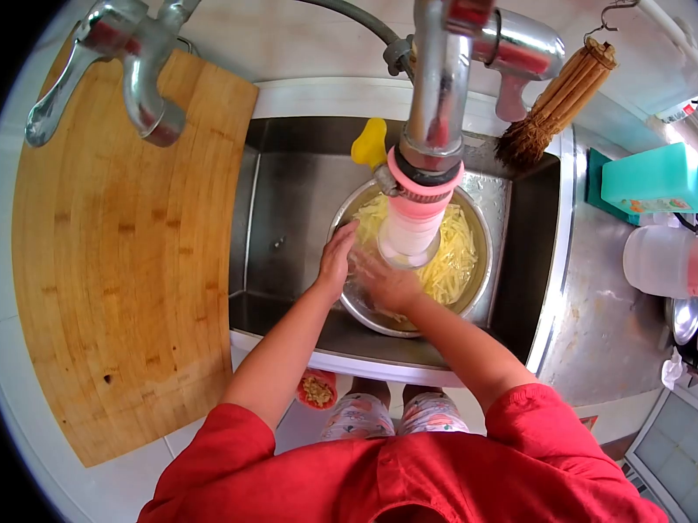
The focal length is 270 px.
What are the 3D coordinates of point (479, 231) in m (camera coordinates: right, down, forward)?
(0.239, -0.056, 0.451)

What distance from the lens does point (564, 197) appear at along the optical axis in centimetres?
30.5

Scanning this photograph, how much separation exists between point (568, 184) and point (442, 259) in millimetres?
274

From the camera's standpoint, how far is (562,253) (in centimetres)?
31.6

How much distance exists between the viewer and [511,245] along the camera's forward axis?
1.526ft

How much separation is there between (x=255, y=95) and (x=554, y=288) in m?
0.571

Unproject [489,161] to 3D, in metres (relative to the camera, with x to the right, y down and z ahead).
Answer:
(0.261, -0.193, 0.433)

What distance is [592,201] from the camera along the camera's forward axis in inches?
11.43

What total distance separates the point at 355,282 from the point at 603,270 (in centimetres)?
47.1

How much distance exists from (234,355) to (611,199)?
2.325 ft

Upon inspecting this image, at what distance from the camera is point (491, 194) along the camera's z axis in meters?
0.493

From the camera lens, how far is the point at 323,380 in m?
1.128

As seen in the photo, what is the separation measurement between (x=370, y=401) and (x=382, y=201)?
0.481 meters

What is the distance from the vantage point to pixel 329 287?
40.0 centimetres

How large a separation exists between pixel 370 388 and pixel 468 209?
580mm

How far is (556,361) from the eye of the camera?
32.6 centimetres

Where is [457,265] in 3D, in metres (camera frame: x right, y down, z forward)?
(0.206, 0.008, 0.481)

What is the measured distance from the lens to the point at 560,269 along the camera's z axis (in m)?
0.320
